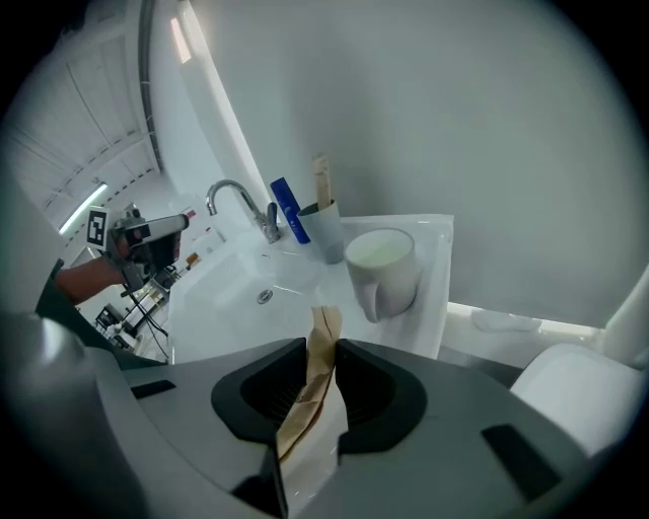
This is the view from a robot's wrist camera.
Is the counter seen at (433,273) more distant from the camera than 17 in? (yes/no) no
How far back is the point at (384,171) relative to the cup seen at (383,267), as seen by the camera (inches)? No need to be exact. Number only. 8
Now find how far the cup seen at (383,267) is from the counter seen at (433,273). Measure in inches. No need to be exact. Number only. 4
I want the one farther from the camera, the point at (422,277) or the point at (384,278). point at (422,277)
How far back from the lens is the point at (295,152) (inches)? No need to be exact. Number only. 18
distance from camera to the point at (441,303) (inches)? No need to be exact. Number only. 6
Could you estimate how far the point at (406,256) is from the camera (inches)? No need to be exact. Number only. 6
